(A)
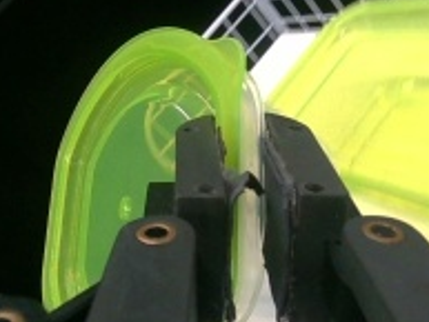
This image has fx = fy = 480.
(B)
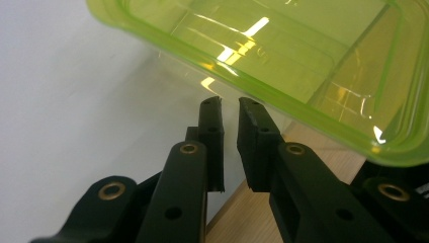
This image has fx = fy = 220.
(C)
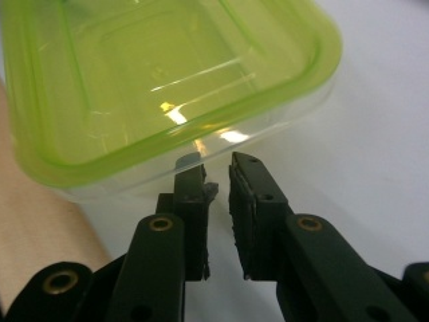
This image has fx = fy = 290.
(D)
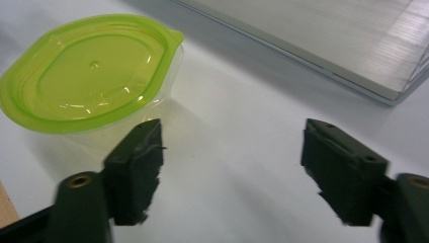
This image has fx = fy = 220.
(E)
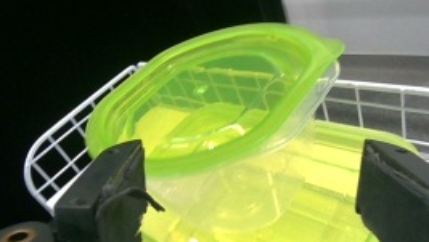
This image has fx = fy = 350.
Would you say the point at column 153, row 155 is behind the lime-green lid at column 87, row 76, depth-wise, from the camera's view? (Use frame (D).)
no
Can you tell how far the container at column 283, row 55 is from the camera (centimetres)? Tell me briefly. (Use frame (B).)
16.0 cm from the camera.
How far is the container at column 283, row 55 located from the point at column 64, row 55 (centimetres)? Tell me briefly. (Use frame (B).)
14.6 cm or so.
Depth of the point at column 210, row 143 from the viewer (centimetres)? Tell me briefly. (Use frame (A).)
11.5 cm or so.
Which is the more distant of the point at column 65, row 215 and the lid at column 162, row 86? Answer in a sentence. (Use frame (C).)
The farther one is the lid at column 162, row 86.
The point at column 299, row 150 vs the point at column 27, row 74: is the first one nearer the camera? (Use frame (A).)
yes
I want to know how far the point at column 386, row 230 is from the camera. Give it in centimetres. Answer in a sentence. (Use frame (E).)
The point at column 386, row 230 sits about 8.5 cm away.
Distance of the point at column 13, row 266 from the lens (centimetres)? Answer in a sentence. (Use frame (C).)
That's 13.5 cm.
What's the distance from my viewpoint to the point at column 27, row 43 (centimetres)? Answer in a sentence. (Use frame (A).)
The camera is 108.3 cm from the point at column 27, row 43.
